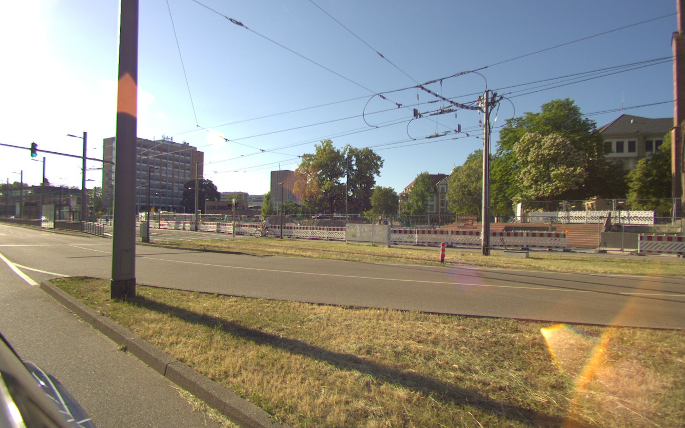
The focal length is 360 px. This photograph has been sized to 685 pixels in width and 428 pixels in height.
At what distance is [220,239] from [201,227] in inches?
685

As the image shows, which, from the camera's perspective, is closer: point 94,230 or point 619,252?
point 619,252

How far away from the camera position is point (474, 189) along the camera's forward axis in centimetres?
7508

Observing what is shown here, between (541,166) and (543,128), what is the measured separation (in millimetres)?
9272

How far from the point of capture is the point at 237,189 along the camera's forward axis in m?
32.0

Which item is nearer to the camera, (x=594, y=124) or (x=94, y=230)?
(x=94, y=230)

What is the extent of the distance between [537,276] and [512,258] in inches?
246

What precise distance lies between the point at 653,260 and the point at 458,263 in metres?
9.54

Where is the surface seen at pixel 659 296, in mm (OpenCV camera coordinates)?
(7118, 1806, 7866)

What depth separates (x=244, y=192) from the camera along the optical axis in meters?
32.2

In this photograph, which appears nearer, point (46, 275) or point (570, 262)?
point (46, 275)

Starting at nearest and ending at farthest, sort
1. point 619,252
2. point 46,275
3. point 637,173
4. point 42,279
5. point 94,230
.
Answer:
point 42,279 → point 46,275 → point 619,252 → point 94,230 → point 637,173

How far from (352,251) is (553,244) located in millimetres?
16495

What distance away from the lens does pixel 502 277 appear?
408 inches

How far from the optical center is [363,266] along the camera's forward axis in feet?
39.3

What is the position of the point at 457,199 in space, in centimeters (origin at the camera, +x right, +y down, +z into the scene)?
(2689, -294, 7934)

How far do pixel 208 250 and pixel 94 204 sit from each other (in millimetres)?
63261

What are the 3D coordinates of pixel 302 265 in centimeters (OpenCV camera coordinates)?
(-119, 171, 1197)

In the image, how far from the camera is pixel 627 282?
9853mm

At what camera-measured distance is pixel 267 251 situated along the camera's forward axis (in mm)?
17317

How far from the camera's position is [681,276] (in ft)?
37.4

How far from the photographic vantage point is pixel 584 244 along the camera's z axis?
24.5 metres

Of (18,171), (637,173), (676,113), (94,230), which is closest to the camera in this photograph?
(94,230)
